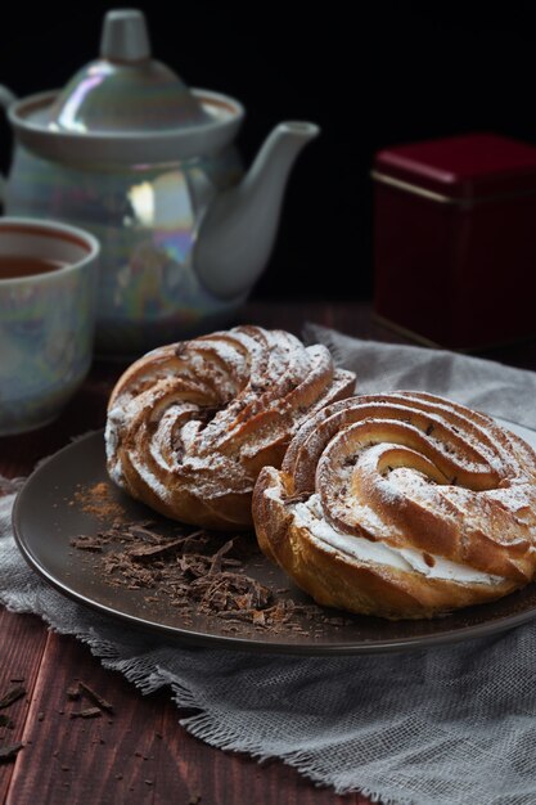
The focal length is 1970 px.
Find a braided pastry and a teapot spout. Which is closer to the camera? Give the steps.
Braided pastry: pixel (214, 419), depth ≈ 74.7 cm
Teapot spout: pixel (248, 216), depth ≈ 94.2 cm
Compare the depths: 74.7 < 94.2
Closer: braided pastry
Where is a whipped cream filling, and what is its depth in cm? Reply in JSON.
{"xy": [383, 551], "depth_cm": 65.6}
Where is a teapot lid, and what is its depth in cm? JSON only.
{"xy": [125, 86], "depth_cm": 92.8}
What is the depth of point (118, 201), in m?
0.923
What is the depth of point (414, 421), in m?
0.702
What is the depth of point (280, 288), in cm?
112.5
